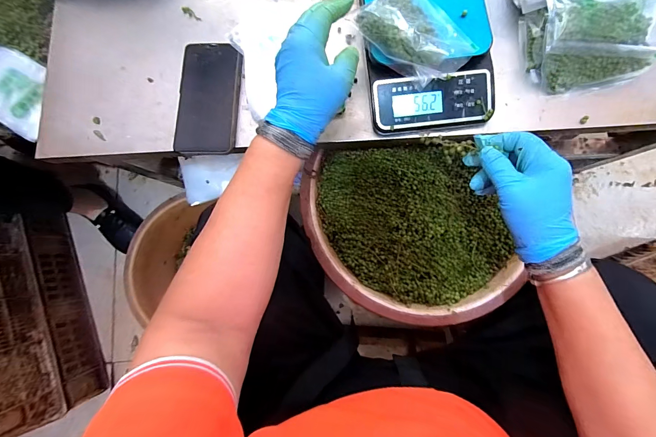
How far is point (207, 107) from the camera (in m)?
0.403
